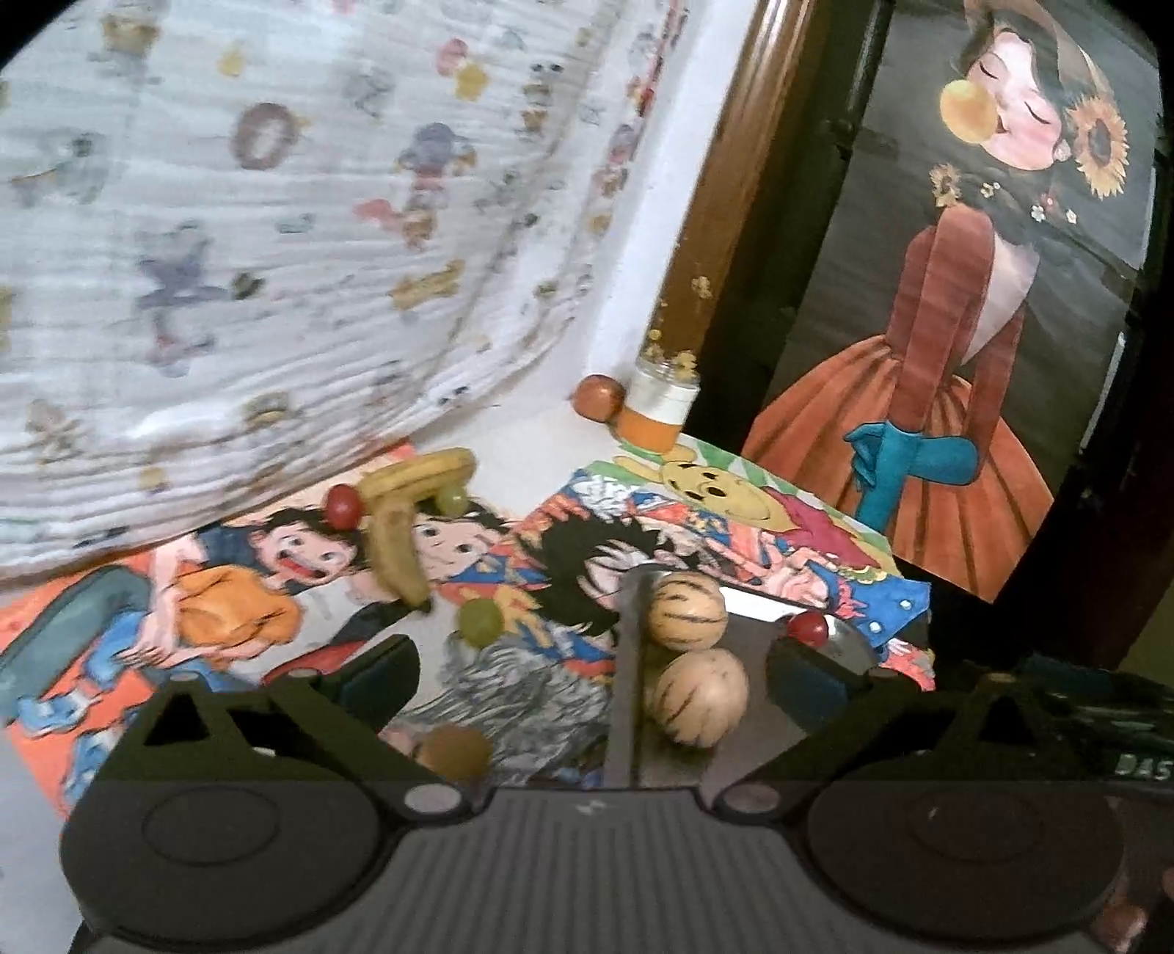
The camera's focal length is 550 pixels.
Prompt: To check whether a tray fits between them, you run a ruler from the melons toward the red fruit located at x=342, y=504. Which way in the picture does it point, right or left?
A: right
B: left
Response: B

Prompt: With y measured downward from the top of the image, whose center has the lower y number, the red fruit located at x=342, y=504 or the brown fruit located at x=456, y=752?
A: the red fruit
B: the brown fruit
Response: A

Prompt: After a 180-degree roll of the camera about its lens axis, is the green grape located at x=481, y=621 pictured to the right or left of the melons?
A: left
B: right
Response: B

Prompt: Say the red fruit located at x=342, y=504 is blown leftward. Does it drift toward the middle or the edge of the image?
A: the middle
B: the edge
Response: B

